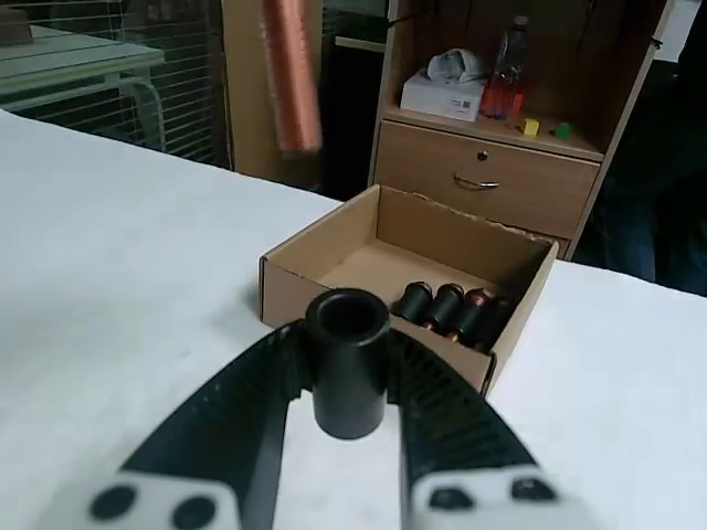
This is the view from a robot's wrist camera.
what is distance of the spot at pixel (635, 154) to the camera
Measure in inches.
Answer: Approximately 47 in.
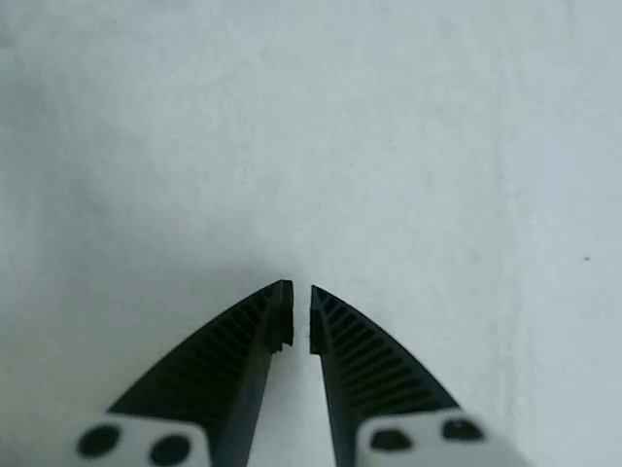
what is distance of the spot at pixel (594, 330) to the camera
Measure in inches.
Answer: Approximately 5 in.
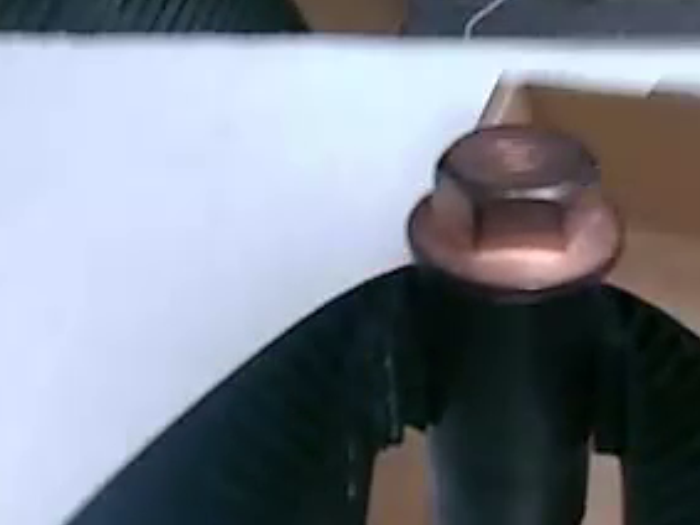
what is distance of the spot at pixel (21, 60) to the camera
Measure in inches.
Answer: Approximately 15 in.
